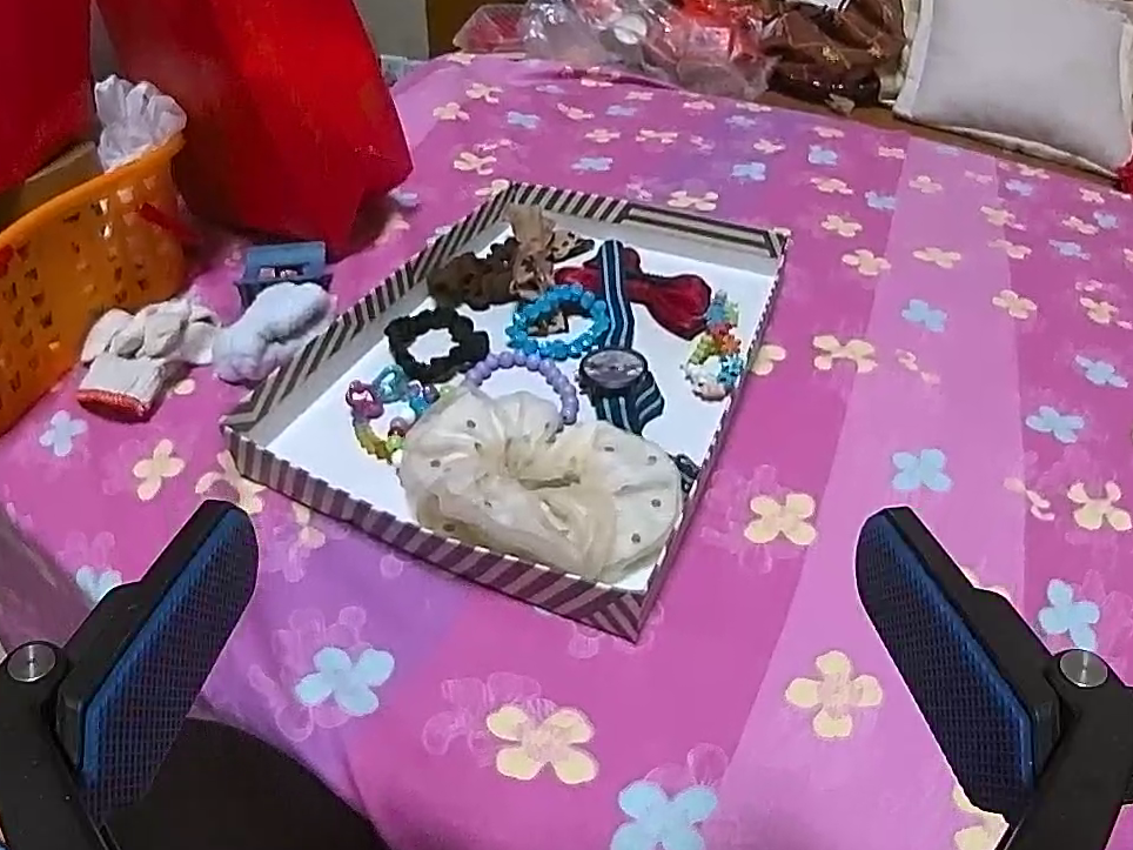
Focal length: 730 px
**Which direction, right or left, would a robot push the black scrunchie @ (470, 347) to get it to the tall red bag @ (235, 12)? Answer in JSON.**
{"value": "left"}

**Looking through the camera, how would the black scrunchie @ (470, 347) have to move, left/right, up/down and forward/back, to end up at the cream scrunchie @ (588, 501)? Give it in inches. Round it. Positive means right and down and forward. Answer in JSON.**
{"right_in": 3, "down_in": 2, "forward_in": -5}

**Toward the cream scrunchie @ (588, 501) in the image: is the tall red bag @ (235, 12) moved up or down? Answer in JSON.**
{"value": "down"}

